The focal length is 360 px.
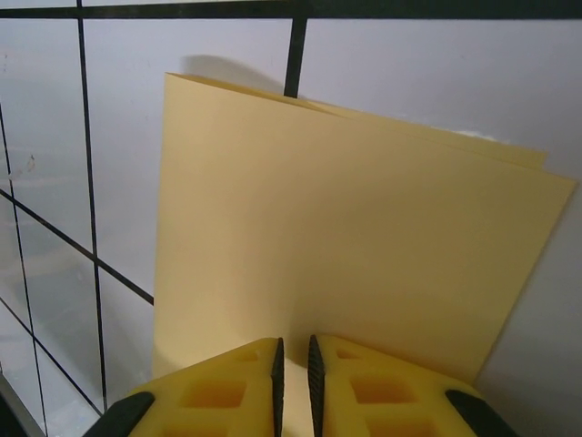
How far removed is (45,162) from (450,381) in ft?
0.643

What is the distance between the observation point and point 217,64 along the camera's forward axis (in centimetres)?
9.4

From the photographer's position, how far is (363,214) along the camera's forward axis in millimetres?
75

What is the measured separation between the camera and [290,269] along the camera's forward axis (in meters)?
0.090

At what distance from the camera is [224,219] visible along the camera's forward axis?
0.100 meters

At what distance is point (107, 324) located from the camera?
6.71 inches

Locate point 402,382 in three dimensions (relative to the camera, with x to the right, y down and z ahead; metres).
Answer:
(0.021, 0.031, 0.068)

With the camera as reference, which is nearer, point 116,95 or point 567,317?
point 567,317

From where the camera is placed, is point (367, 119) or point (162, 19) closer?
point (367, 119)

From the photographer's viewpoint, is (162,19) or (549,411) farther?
(162,19)

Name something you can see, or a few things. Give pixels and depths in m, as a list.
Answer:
- paper (346, 237): 0.079 m

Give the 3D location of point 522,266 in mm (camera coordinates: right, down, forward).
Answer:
(40, 8, 61)

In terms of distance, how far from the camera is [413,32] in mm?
65

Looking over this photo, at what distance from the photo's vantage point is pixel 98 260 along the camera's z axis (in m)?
0.162

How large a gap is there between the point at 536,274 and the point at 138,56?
0.122 metres

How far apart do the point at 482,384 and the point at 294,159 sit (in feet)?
0.198

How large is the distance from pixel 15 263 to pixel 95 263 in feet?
0.404

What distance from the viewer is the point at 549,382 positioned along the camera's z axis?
63 millimetres
